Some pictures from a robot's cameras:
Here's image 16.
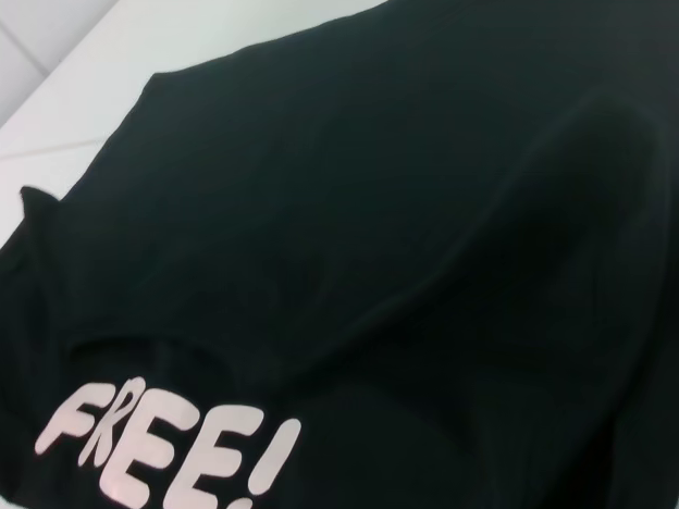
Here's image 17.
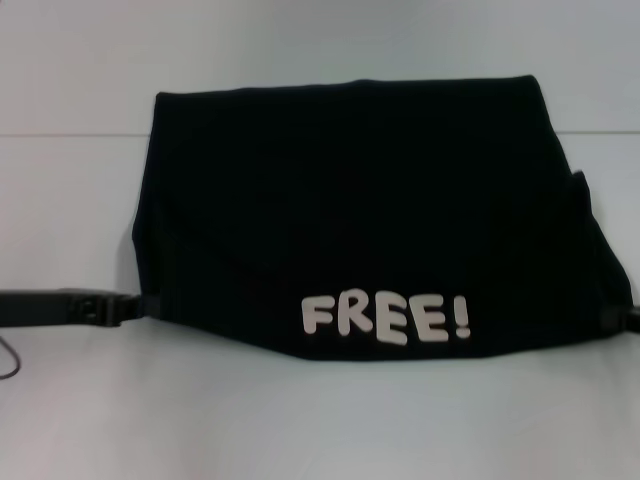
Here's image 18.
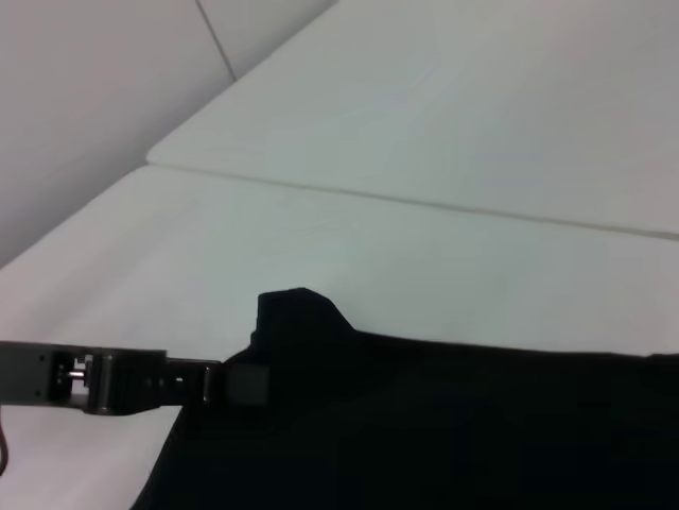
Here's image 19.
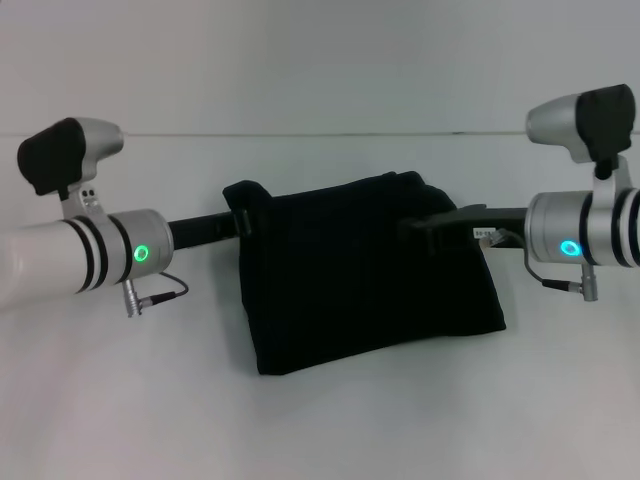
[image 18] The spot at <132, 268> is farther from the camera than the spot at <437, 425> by 24.2 cm.
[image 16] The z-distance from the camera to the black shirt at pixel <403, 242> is 33.1 cm.
